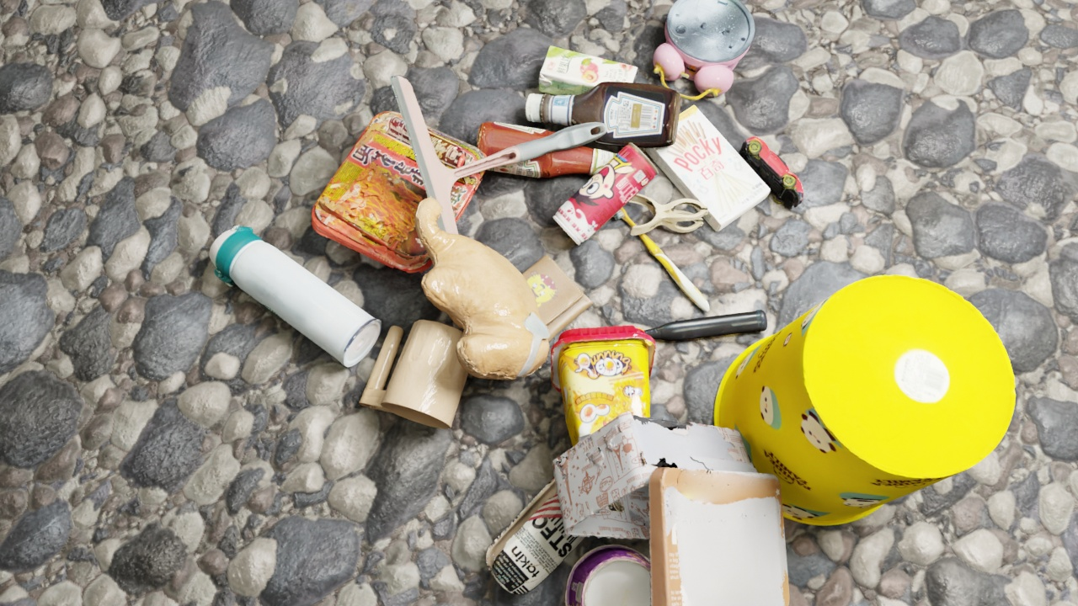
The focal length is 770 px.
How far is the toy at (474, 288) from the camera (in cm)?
86.4
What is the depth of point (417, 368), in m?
0.854
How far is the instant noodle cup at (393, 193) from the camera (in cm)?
95.9
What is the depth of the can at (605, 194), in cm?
95.4
